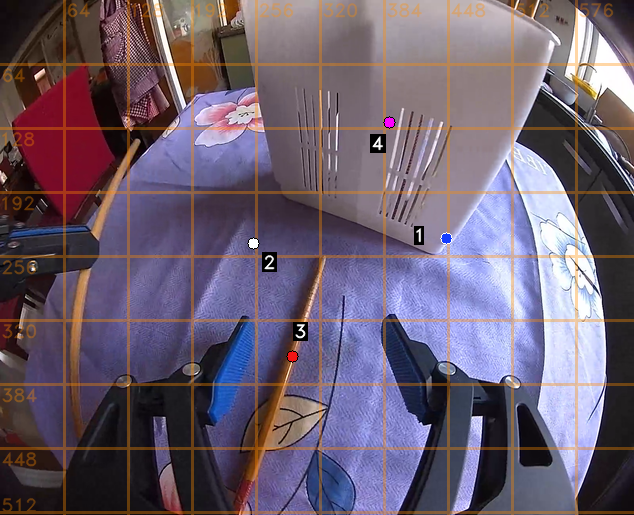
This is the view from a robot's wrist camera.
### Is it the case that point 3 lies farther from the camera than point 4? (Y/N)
Y

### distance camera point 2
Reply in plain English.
166 millimetres from the camera.

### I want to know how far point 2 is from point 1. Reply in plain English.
Around 128 millimetres, point to point.

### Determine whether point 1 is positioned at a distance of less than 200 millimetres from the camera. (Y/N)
Y

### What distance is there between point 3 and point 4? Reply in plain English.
Approximately 127 millimetres.

